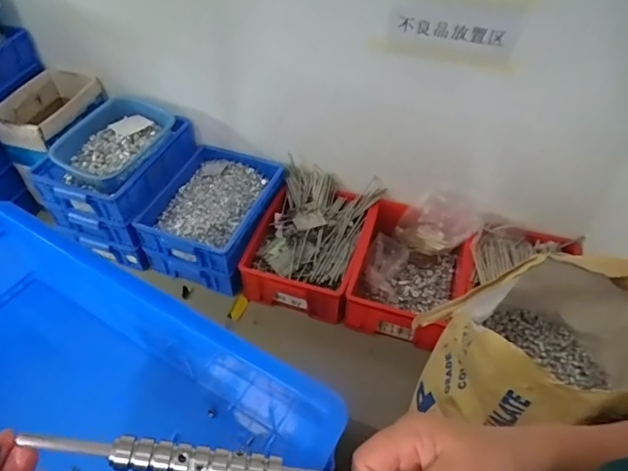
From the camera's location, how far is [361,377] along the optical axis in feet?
4.45

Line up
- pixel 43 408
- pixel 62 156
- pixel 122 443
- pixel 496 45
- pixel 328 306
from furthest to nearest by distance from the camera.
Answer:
pixel 62 156 > pixel 328 306 > pixel 496 45 > pixel 43 408 > pixel 122 443

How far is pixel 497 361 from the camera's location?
0.71 metres

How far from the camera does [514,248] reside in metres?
1.36

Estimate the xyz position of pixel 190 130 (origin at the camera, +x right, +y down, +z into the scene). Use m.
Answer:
(-0.437, -0.370, 1.707)

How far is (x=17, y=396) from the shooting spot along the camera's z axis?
449 millimetres

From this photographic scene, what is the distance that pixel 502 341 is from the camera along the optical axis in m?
0.70

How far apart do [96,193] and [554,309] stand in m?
1.24

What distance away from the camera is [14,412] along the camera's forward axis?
17.42 inches

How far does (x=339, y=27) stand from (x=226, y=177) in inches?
28.00

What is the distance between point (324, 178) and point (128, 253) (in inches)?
26.25

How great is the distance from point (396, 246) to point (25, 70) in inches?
51.94

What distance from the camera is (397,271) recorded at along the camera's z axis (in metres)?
1.52

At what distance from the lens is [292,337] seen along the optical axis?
4.545 ft

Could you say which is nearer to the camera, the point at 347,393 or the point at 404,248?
the point at 347,393

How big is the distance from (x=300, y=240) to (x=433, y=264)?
425mm

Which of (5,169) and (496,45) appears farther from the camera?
(5,169)

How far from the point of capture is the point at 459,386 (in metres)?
0.91

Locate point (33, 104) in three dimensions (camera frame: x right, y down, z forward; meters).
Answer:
(-0.928, -0.433, 1.599)

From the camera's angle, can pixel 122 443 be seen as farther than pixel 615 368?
No

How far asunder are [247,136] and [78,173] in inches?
24.31

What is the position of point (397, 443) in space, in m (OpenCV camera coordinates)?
(0.053, 0.133, 0.309)

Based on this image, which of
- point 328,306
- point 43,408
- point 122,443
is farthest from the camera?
point 328,306
